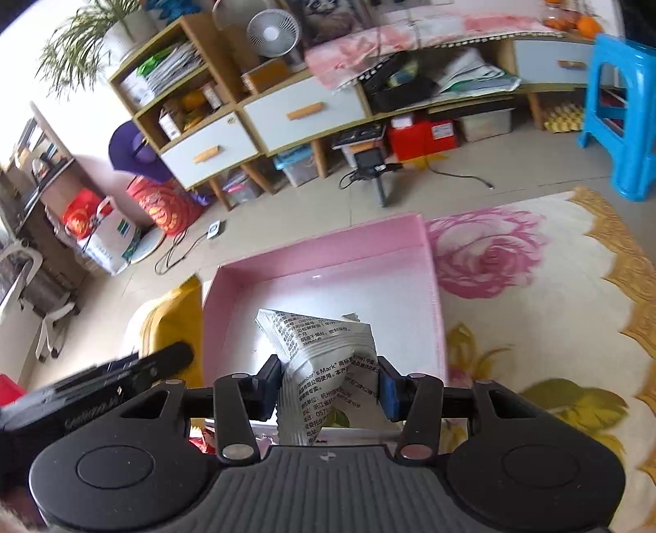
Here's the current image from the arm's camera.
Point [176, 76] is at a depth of 73 cm.
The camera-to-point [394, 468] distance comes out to 5 cm.
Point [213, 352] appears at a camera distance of 33 cm.
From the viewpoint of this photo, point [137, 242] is 152 cm away.
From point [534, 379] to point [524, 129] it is 114 cm.
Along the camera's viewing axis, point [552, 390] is 18 cm out.
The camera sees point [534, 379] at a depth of 20 cm.
